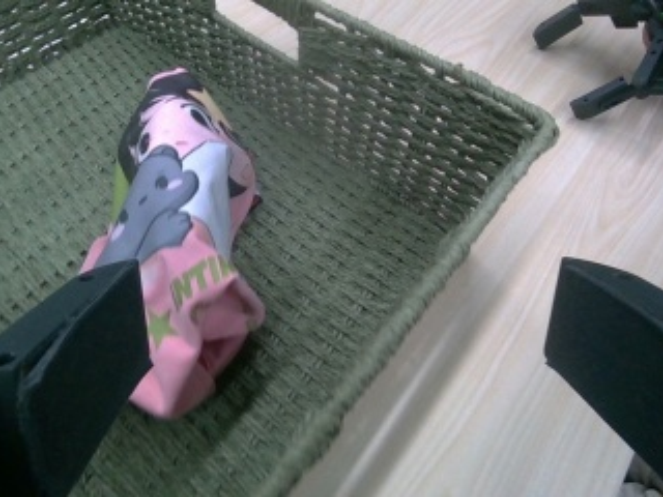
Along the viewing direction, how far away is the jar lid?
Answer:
No jar lid in view, so I can't say.
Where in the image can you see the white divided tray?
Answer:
I can't answer that: there isn't a white divided tray in the photo.
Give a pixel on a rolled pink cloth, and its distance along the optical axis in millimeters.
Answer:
179,257, 180 mm
